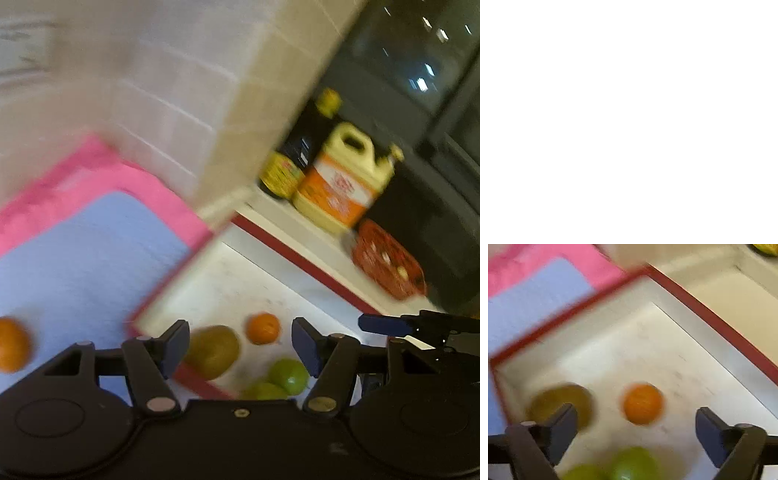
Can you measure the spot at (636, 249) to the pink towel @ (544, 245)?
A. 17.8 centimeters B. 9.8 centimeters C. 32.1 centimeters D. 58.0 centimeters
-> A.
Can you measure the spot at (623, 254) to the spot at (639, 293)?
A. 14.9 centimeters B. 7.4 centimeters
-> B.
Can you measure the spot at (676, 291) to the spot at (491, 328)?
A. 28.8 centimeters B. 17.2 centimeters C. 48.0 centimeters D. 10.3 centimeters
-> A.
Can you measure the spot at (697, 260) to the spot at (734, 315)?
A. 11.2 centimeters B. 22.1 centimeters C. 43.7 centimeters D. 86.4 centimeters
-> A.
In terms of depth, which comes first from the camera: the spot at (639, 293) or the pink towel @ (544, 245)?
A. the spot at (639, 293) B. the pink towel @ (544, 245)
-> A.
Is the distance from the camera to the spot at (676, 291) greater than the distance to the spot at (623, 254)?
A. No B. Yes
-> A.
